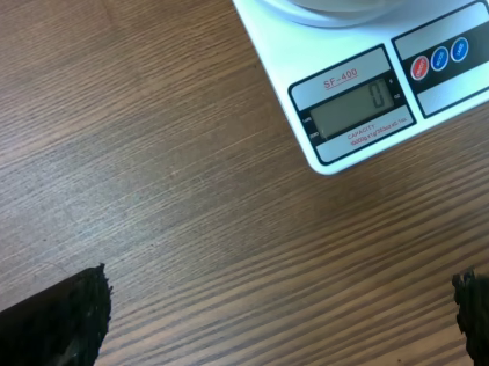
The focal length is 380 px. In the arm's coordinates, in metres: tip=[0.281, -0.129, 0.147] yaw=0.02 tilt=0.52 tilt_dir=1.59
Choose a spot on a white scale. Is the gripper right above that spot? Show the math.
White scale: pixel (376, 78)
Going straight down, the gripper lands at: (291, 223)
Error right in the image ~ 0.052 m
Error up in the image ~ 0.094 m
Image right, in the arm's axes = (cos(yaw), sin(yaw)) = (cos(0.02), sin(0.02)) = (1.000, 0.020)
Image up, in the arm's axes = (-sin(yaw), cos(yaw)) = (-0.020, 1.000)
Move = error right * image right + error up * image up = 0.052 * (1.000, 0.020) + 0.094 * (-0.020, 1.000) = (0.050, 0.095) m
Target = tip + move = (0.281, -0.129) + (0.050, 0.095) = (0.331, -0.034) m
Length of the move = sqrt(0.050**2 + 0.095**2) = 0.107 m
Lined up (within 0.02 m)? 0.107 >= 0.02, so no
